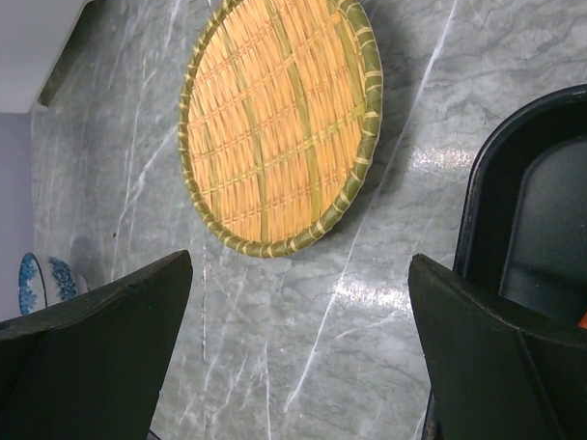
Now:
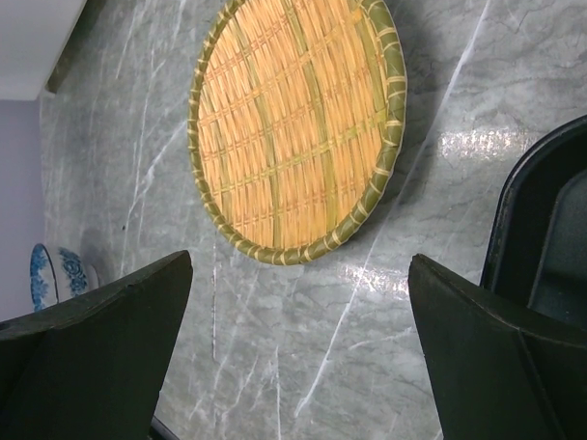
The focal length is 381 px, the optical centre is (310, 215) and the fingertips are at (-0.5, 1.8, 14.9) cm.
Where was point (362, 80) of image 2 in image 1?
[342, 78]
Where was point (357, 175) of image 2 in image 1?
[339, 166]
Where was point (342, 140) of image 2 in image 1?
[325, 135]
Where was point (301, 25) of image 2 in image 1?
[285, 30]
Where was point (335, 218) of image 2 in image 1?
[319, 209]
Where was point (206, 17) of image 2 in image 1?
[195, 27]
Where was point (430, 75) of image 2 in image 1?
[405, 72]
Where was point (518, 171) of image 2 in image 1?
[486, 149]
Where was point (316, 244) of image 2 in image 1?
[301, 235]
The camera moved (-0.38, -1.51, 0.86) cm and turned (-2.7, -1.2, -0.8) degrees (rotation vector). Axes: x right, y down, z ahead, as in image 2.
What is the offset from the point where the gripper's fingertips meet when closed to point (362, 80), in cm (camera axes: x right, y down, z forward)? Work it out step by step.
In image 1: (342, 78)
Lens distortion: small
Corrected for the turn = (342, 78) rotated by (2.7, 1.2, 0.8) degrees = (353, 58)
Disparity in y = 58 − 80 = -22 px
Pixels from centre = 58 − 215 = -157 px
Depth = (focal length × move down − pixels from centre × move ahead) ÷ disparity = (381 × (-1.51) − (-157) × 0.86) ÷ (-22) = (-575.31 − (-135.02)) ÷ (-22) = -440.29 ÷ (-22) = 20.0 cm
Right of the camera = (x − centre x) × depth ÷ focal length = (362 − 310) × 20.0 ÷ 381 = 2.7 cm
Down from the camera = (y − centre y) × depth ÷ focal length = (80 − 215) × 20.0 ÷ 381 = -7.1 cm
Offset = (right, down, depth) − fingertips = (2.7, -7.1, 20.0) − (-0.5, 1.8, 14.9) = (3.2, -8.9, 5.1) cm
Between the fingers? no
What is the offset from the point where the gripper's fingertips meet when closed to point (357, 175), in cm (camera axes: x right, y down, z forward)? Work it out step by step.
In image 1: (339, 166)
Lens distortion: small
Corrected for the turn = (339, 166) rotated by (2.7, 1.2, 0.8) degrees = (348, 148)
Disparity in y = 148 − 175 = -27 px
Pixels from centre = 148 − 215 = -67 px
Depth = (focal length × move down − pixels from centre × move ahead) ÷ disparity = (381 × (-1.51) − (-67) × 0.86) ÷ (-27) = (-575.31 − (-57.62)) ÷ (-27) = -517.69 ÷ (-27) = 19.2 cm
Right of the camera = (x − centre x) × depth ÷ focal length = (357 − 310) × 19.2 ÷ 381 = 2.4 cm
Down from the camera = (y − centre y) × depth ÷ focal length = (175 − 215) × 19.2 ÷ 381 = -2.0 cm
Offset = (right, down, depth) − fingertips = (2.4, -2.0, 19.2) − (-0.5, 1.8, 14.9) = (2.9, -3.8, 4.3) cm
Between the fingers? no
